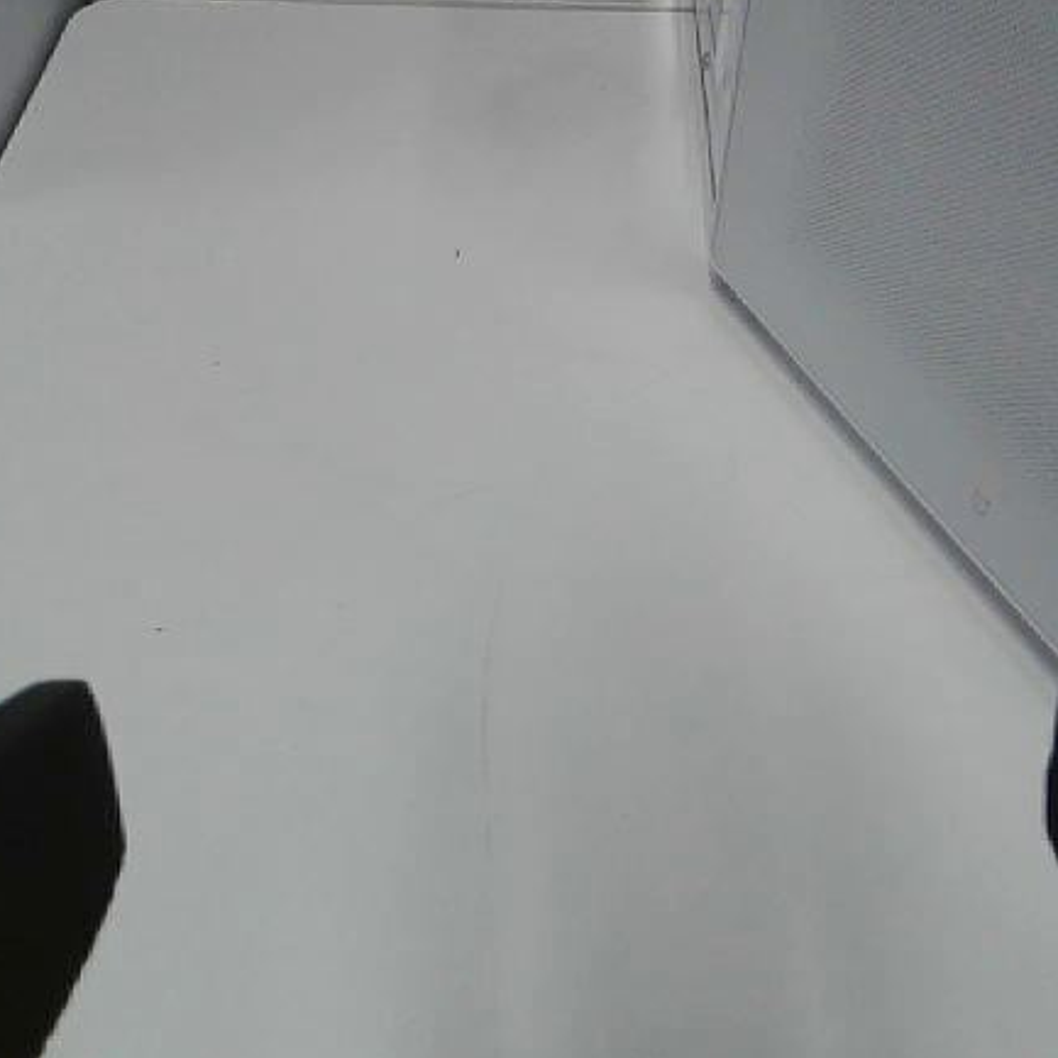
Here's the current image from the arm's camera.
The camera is 14.1 inches above the tabletop.
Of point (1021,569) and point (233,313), point (233,313) is lower.
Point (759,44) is 4.8 inches above the tabletop.
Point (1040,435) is 3.1 inches above the tabletop.
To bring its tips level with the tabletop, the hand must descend 9.6 inches.
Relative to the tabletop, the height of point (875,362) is 1.8 inches.
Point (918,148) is 5.2 inches above the tabletop.
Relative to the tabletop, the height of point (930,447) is 1.4 inches.
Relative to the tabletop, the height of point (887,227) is 3.9 inches.
